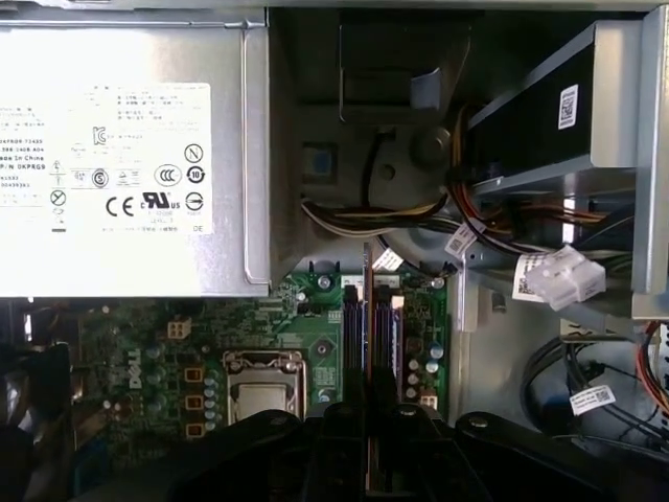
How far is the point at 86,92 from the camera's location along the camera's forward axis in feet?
0.378

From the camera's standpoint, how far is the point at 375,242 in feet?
0.883

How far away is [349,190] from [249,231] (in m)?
0.158

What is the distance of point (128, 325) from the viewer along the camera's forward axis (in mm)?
265

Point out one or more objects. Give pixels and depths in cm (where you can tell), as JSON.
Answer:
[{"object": "ram", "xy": [367, 303]}, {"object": "silver power supply", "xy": [125, 158], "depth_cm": 11.7}]

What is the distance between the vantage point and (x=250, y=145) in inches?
4.61

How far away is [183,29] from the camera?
114 millimetres

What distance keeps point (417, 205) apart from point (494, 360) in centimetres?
12.1

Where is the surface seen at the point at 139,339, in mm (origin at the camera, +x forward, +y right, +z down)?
(266, -126, 54)

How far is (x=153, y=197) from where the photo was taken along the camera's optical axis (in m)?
0.118

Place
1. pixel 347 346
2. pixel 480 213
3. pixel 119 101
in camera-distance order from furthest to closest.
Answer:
pixel 347 346 → pixel 480 213 → pixel 119 101

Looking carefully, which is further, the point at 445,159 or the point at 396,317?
the point at 445,159

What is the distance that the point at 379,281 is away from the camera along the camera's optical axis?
0.864ft

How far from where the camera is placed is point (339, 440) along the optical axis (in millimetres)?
95

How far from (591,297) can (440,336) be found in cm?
12.9

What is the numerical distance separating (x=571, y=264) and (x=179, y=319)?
219mm

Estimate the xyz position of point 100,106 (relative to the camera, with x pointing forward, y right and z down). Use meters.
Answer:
(0.116, -0.066, -0.042)

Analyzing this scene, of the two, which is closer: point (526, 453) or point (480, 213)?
point (526, 453)
